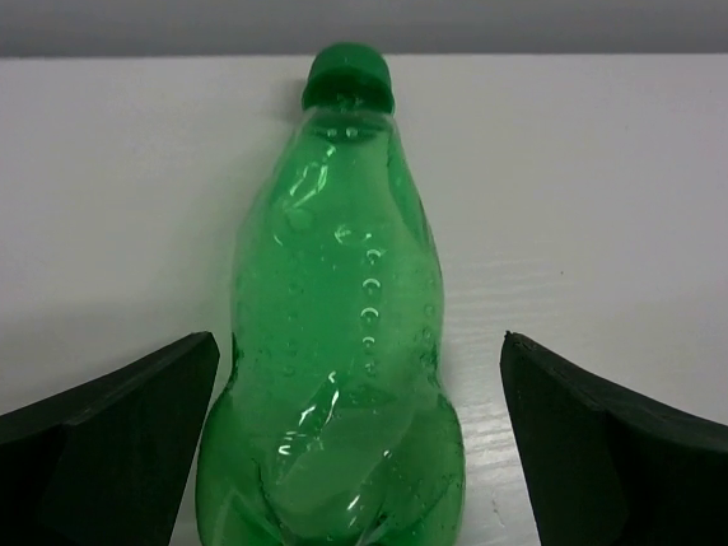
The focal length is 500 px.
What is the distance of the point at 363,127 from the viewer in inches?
5.83

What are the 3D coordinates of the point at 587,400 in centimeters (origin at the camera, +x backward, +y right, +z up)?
(-8.9, 4.1, -2.3)

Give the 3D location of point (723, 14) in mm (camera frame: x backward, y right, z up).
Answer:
(-272, 199, 143)

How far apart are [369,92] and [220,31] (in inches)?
3.85

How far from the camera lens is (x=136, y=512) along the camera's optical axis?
10.1 centimetres

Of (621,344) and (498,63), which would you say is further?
(498,63)

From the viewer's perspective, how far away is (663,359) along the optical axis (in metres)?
0.188

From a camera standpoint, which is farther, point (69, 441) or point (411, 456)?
point (411, 456)

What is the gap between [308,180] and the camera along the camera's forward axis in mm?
133

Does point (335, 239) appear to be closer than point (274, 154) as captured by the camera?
Yes

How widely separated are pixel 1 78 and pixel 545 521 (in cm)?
21.5

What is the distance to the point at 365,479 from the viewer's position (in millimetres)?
100

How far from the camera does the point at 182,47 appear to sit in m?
0.224

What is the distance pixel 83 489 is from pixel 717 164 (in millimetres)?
266

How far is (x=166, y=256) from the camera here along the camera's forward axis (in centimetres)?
16.5

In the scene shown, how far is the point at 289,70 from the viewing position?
7.71 inches

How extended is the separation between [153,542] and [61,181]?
0.390 feet
